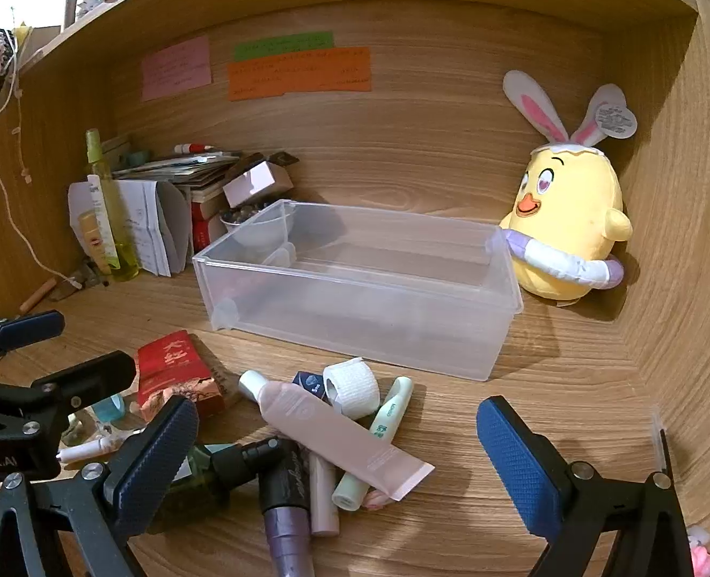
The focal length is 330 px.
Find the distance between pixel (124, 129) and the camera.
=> ~45.0 cm
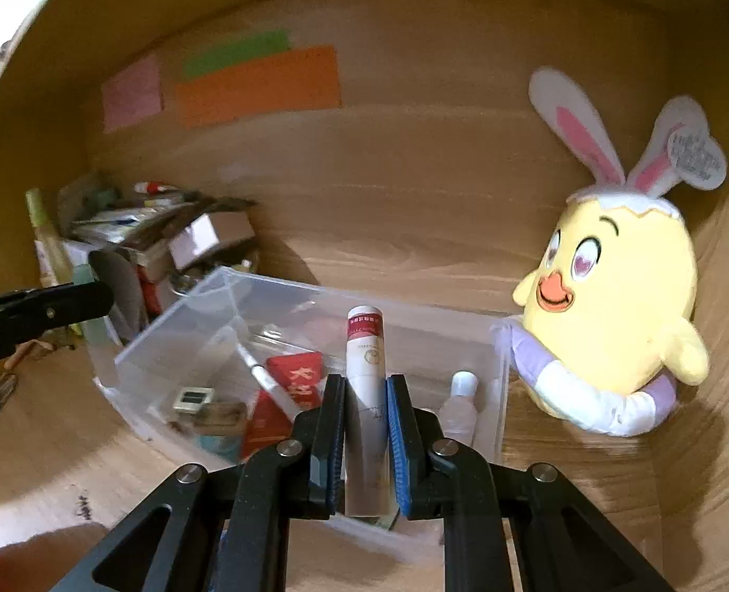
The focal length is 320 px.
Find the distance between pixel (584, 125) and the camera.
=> ~18.2 cm
